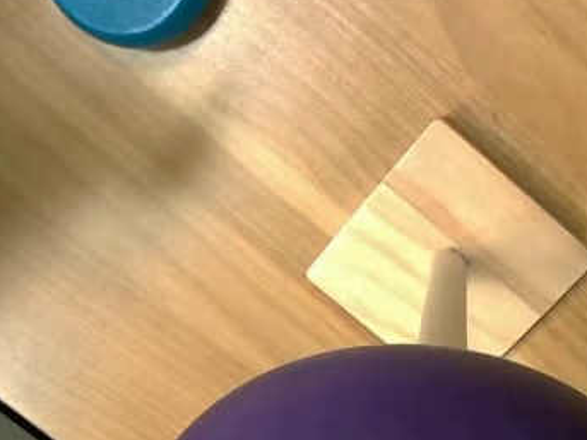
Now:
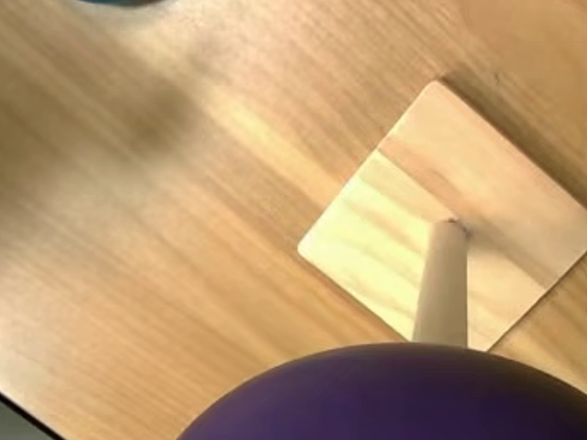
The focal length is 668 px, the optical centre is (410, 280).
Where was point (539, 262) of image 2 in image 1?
[534, 289]
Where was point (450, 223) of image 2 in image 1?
[451, 251]
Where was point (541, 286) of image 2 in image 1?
[536, 312]
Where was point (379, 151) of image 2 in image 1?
[384, 184]
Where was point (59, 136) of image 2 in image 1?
[85, 169]
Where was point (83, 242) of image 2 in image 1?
[104, 268]
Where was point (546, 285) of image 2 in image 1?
[541, 310]
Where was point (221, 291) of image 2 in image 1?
[234, 316]
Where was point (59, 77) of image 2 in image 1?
[87, 115]
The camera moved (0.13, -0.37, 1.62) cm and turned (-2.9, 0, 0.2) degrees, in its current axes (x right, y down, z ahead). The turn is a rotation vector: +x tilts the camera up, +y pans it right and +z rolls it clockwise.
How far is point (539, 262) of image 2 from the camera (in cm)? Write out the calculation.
Match in image 1: (534, 289)
Lens distortion: small
Without the rotation = (534, 289) rotated by (2.9, 0, -0.2) degrees = (534, 255)
Disparity in y = 255 - 262 = -7 px, too small to triangulate
Depth ≈ 25.0 cm
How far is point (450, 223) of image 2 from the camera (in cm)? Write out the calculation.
Match in image 1: (451, 251)
Lens distortion: small
Without the rotation = (451, 251) rotated by (2.9, 0, -0.2) degrees = (451, 217)
Disparity in y = 217 - 223 = -6 px, too small to triangulate
Depth ≈ 24.5 cm
